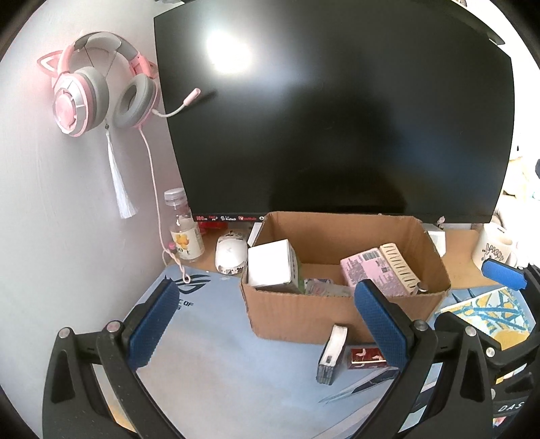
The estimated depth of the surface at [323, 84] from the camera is 20.3 centimeters.
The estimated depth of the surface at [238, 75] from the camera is 21.0 centimeters.
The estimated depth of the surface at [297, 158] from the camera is 26.5 centimeters.
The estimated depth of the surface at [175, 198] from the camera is 32.5 centimeters.
